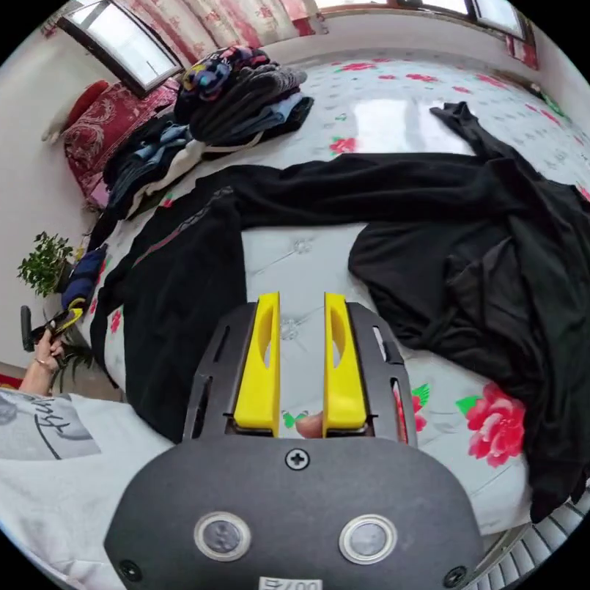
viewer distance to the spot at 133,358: 0.40 metres
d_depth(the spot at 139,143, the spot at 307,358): 0.22 metres
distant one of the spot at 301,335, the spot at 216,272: the spot at 216,272
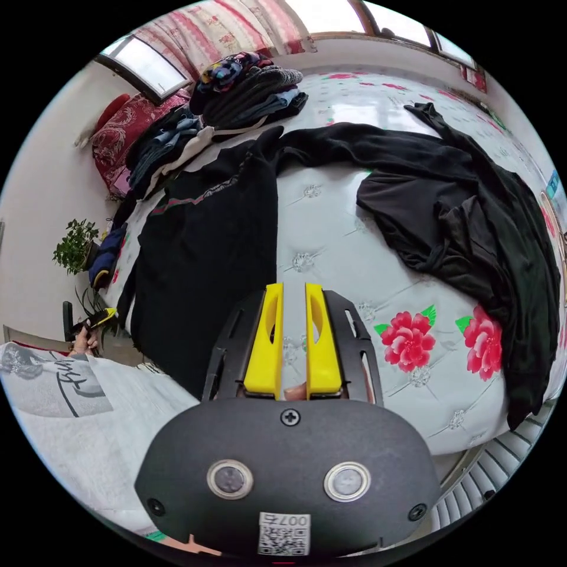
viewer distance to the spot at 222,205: 0.35 metres
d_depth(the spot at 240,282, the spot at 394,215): 0.08 metres
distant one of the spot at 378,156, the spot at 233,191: the spot at 233,191
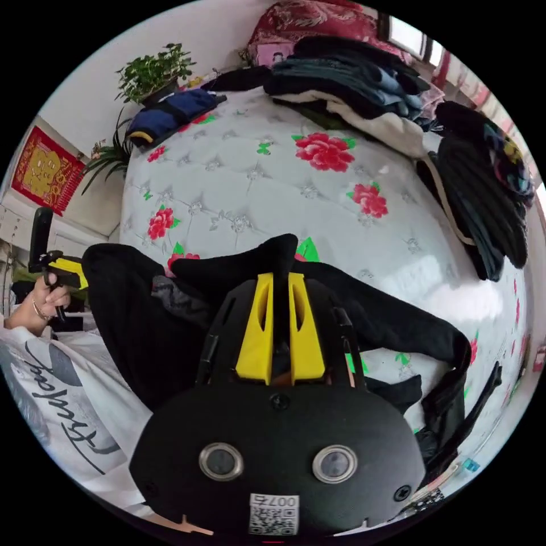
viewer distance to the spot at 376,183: 0.28 metres
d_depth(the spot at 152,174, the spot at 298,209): 0.07 metres
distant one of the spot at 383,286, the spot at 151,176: the spot at 151,176
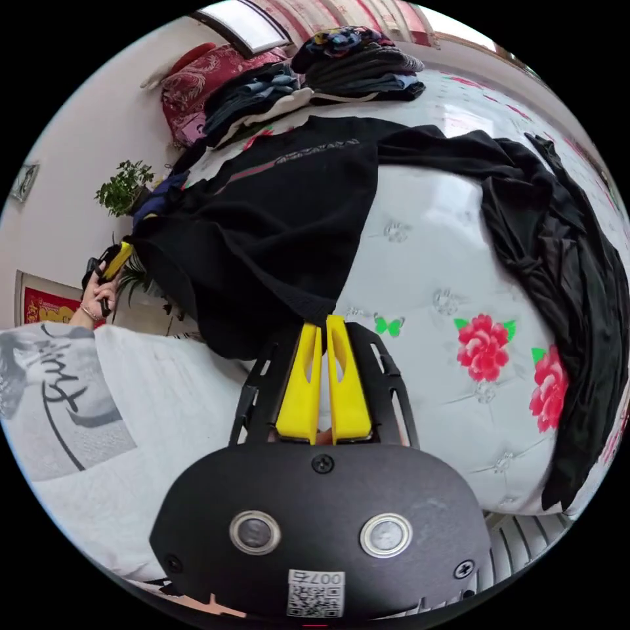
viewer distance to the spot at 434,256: 0.22 metres
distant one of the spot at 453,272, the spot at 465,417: the spot at 453,272
